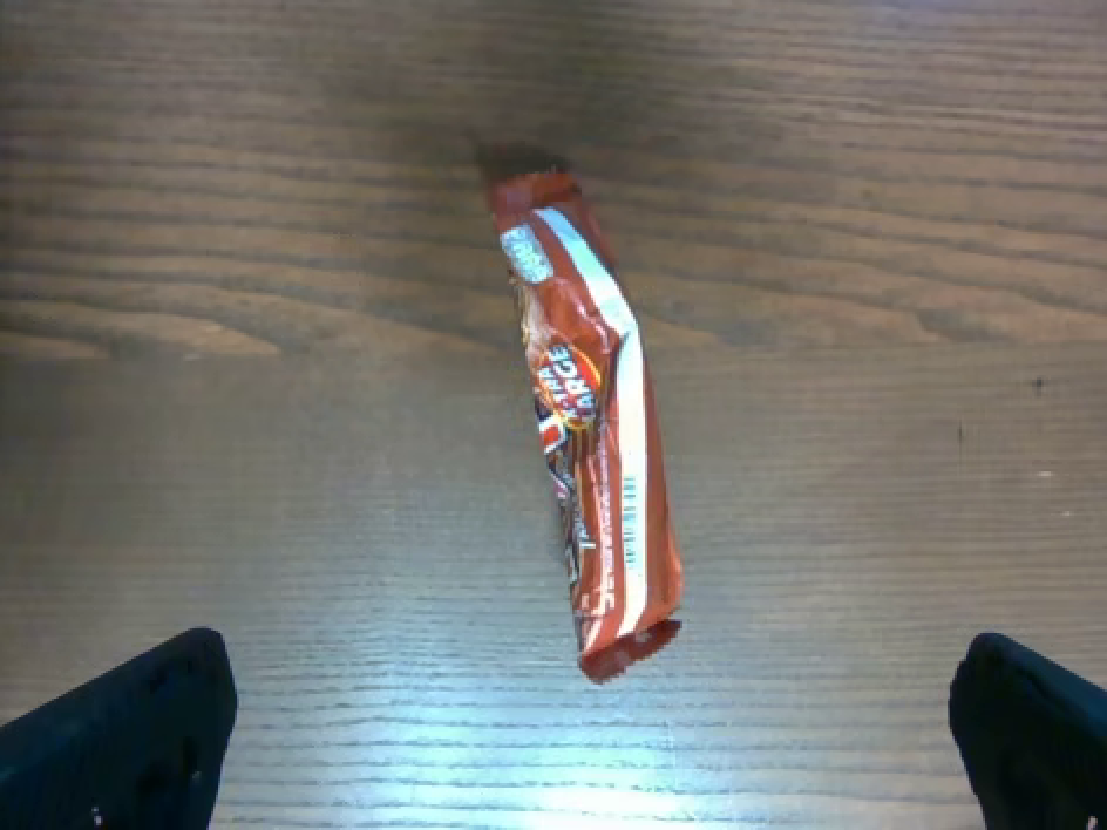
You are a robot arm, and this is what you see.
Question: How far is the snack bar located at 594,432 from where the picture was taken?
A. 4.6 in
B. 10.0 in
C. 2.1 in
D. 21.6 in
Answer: B.

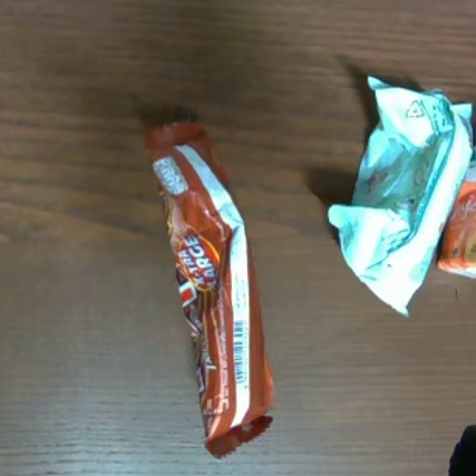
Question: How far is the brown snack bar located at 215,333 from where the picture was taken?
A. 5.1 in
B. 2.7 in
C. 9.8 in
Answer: C.

